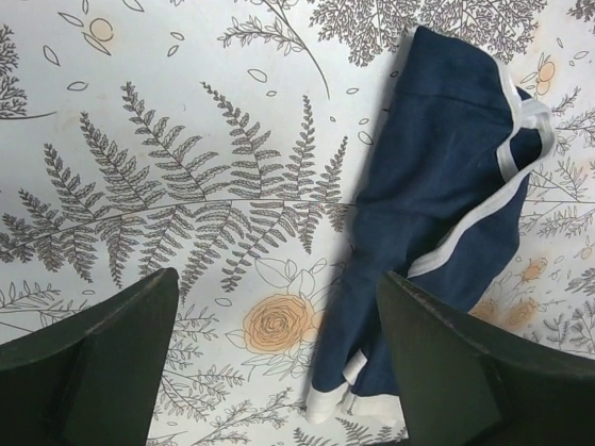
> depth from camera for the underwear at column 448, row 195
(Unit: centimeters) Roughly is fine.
Depth: 21 centimeters.
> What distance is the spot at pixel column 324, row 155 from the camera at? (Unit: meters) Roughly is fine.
Around 0.19 meters.
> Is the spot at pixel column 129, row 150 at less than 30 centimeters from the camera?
yes
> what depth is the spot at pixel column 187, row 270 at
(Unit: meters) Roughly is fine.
Depth: 0.19 meters.
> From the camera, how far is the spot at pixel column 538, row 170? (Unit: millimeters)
The spot at pixel column 538, row 170 sits about 248 millimeters away.
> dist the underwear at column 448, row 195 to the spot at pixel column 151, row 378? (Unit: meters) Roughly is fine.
Roughly 0.16 meters in a straight line.
